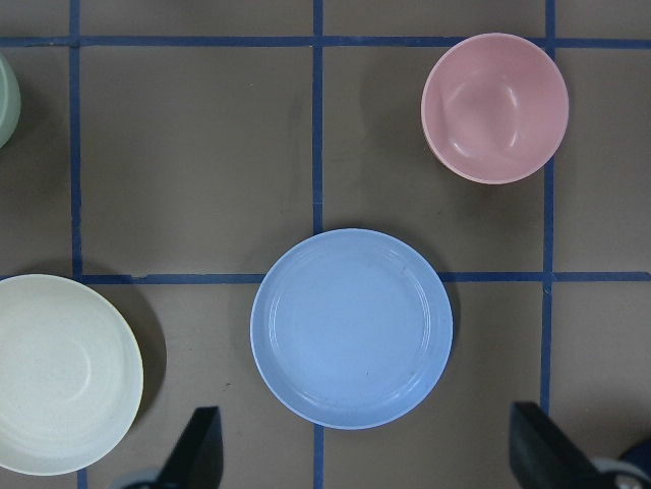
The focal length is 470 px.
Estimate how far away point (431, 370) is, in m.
0.483
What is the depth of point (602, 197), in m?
0.495
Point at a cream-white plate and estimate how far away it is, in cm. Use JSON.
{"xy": [71, 364], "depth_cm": 48.0}
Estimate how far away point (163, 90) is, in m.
0.481
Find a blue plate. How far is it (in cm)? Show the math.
Location: (351, 316)
Opposite edges: (251, 329), (452, 329)
Span in pixels = 452 - 251 = 201 px
Real span ~ 20.1 cm
Distance = focal length * real span / span in pixels = 470 * 20.1 / 201 = 47.0 cm
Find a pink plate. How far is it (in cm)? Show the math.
Location: (495, 106)
Opposite edges: (494, 34), (494, 182)
Span in pixels = 182 - 34 = 148 px
Real span ~ 13.7 cm
Distance = focal length * real span / span in pixels = 470 * 13.7 / 148 = 43.5 cm
